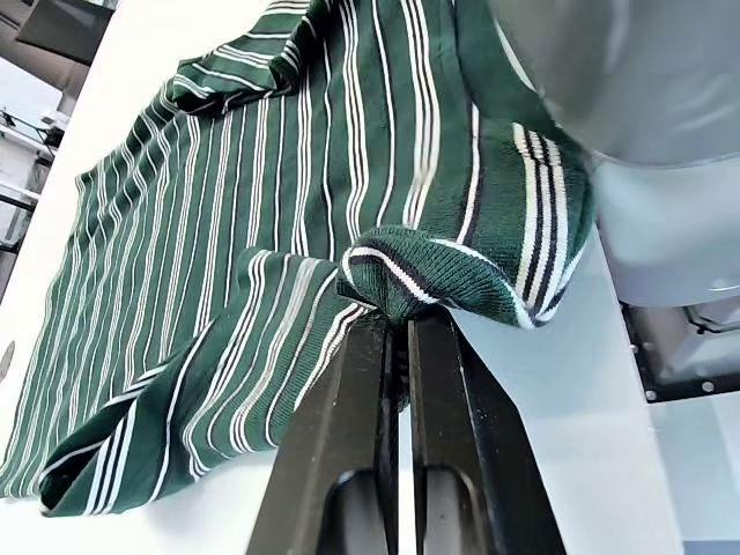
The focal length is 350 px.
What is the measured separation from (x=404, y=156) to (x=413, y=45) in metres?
0.070

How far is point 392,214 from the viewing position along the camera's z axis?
0.145m

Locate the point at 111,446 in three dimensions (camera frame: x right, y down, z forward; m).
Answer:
(-0.129, 0.072, 0.166)

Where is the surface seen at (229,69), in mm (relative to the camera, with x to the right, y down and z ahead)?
(-125, -185, 286)

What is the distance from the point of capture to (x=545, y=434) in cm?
11.3

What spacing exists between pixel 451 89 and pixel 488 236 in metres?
0.097

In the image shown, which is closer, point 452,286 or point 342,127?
point 452,286

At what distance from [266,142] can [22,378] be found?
409 millimetres

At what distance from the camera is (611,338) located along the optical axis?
0.110 metres

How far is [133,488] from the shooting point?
0.170 metres

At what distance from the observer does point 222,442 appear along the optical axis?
16.8cm

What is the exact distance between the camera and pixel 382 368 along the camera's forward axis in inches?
2.65

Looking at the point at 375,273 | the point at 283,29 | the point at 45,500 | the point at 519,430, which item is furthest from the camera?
the point at 283,29

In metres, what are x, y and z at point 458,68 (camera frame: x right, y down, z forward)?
(0.035, -0.104, 0.160)

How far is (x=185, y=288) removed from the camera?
242mm

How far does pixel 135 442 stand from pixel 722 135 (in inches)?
9.66

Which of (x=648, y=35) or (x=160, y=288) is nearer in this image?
(x=648, y=35)

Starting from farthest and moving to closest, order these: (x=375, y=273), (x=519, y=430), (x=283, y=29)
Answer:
(x=283, y=29) → (x=375, y=273) → (x=519, y=430)

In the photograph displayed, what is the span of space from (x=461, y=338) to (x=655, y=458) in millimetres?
80

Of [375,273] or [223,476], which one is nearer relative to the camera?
[375,273]

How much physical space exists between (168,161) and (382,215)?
26.3 centimetres

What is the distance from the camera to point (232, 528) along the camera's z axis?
0.170 meters

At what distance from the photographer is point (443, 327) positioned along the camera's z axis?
0.244 feet
